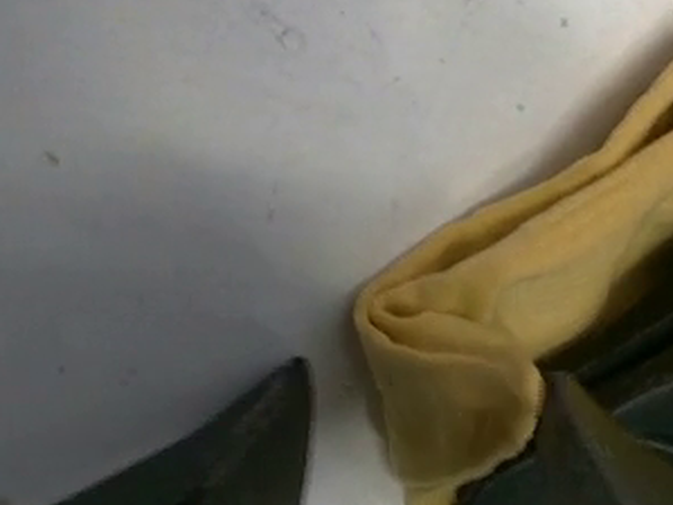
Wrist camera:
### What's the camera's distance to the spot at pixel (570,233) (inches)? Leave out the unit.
6.3

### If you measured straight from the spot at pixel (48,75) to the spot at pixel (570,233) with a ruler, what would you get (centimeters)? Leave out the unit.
9.3

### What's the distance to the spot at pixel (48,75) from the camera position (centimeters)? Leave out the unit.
11.1

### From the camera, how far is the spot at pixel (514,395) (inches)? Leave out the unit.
5.9

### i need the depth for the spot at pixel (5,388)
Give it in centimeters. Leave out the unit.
12.3

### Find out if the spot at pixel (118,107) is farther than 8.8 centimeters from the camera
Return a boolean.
True

